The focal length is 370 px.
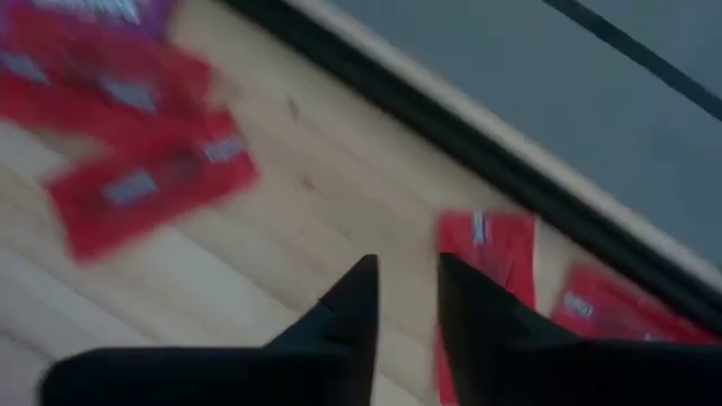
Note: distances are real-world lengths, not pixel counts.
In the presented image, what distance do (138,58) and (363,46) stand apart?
0.13 meters

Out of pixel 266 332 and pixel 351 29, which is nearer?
pixel 266 332

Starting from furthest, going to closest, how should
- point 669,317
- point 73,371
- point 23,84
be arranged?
point 669,317
point 23,84
point 73,371

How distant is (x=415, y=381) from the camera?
0.692ft

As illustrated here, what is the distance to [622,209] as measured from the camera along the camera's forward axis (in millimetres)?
235

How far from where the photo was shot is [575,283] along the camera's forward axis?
0.23m

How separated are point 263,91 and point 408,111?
9.0cm

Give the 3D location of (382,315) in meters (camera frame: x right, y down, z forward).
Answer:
(0.012, 0.064, 0.215)

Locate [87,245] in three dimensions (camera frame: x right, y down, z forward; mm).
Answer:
(-153, 22, 203)

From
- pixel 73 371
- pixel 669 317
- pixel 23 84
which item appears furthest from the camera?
pixel 669 317

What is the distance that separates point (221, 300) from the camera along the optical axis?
20.8 cm

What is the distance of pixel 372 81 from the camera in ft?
0.73

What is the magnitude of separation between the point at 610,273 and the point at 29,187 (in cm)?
34.7

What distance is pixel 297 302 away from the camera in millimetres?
211

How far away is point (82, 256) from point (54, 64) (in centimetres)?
10.7

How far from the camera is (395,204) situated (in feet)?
0.74

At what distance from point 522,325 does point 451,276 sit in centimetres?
2.4

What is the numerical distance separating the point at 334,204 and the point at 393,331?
81 millimetres

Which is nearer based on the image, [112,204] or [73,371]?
[73,371]

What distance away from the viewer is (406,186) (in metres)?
0.23

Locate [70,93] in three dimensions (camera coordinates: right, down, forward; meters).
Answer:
(-0.164, -0.063, 0.205)

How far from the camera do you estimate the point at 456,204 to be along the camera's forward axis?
0.23m
